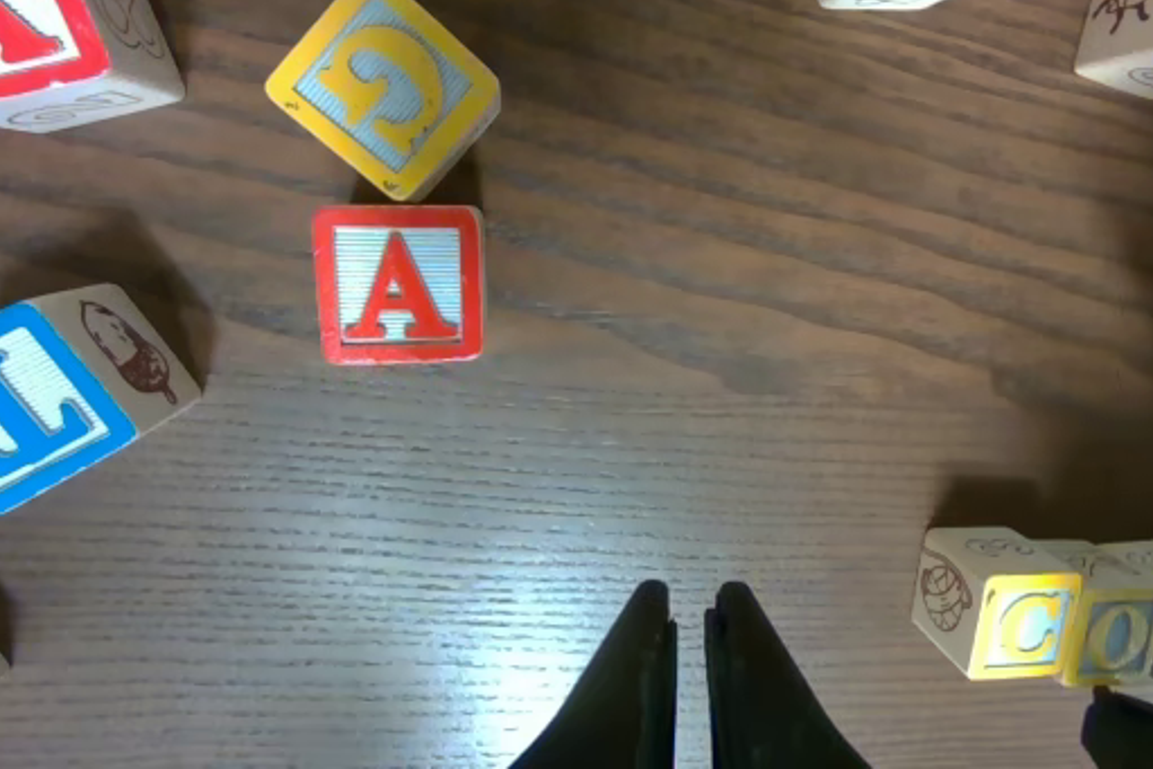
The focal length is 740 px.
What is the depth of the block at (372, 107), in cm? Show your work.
True span: about 3.0 cm
Edges: (335, 151), (443, 27)
Span in the image = sqrt((443 - 335)^2 + (151 - 27)^2) = 164 px
Distance = focal length * true span / span in the image = 740 * 3.0 / 164 = 13.5 cm
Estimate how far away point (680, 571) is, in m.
0.20
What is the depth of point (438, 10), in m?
0.16
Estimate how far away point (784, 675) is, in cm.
6.8
